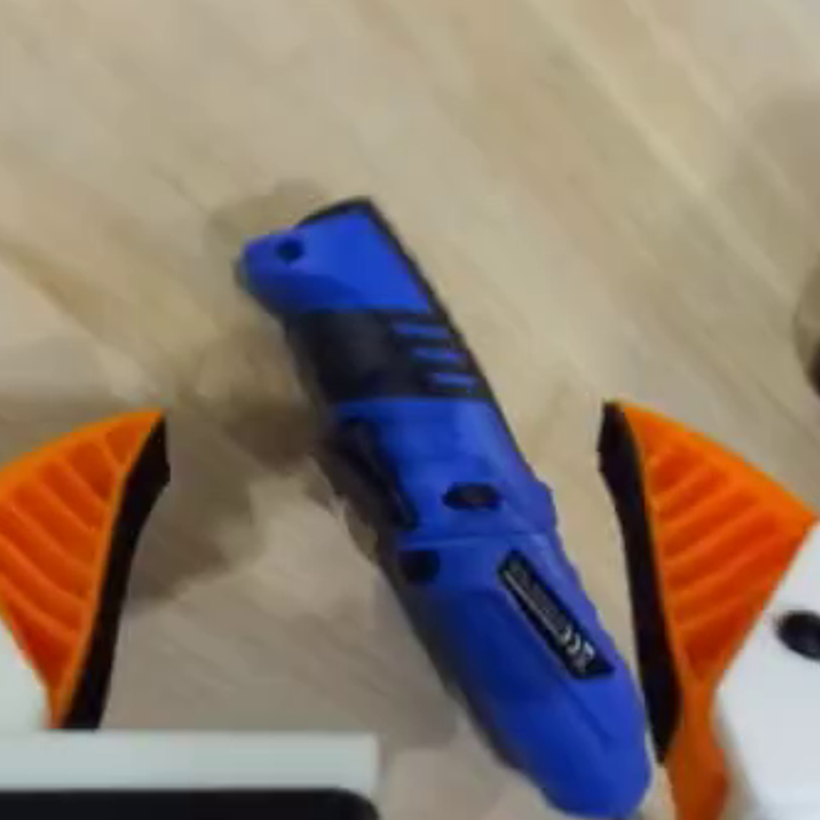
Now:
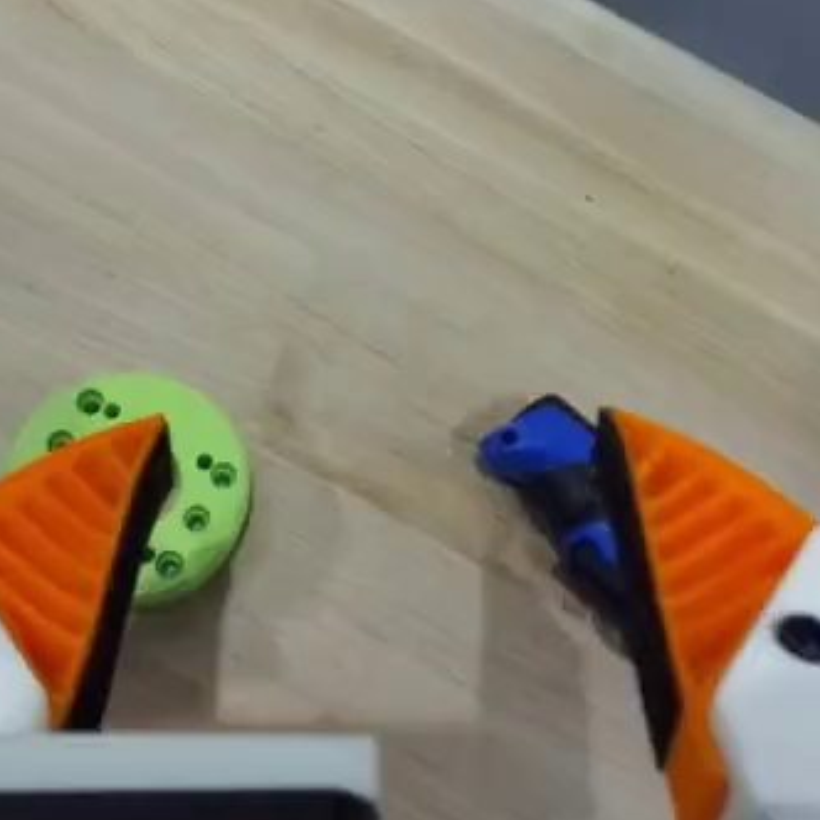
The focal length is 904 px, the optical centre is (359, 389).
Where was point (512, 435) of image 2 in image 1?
[295, 249]
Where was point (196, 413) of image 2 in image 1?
out of view
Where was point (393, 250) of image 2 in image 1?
out of view
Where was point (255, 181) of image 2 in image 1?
out of view
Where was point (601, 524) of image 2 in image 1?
[388, 401]
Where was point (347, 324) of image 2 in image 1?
[73, 5]
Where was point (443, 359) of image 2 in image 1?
[217, 103]
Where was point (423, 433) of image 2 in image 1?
[163, 210]
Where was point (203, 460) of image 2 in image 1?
out of view
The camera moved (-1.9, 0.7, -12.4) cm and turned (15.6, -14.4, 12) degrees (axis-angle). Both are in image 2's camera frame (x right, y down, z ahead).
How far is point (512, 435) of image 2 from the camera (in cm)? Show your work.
In image 1: (295, 249)
Lens distortion: small
Corrected for the turn = (295, 249) rotated by (-15.6, 14.4, -12) degrees = (522, 488)
Disparity in y = 488 - 435 = 53 px
Pixels from centre = 488 - 389 = 99 px
Depth = (focal length * move down - pixels from centre * move ahead) / disparity = (904 * 0.7 - 99 * (-12.4)) / 53 = (632.8 - (-1227.6)) / 53 = 1860.4 / 53 = 35.1 cm
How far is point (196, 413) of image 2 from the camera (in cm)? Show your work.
In image 1: out of view, so can't triangulate
Depth: about 34.7 cm
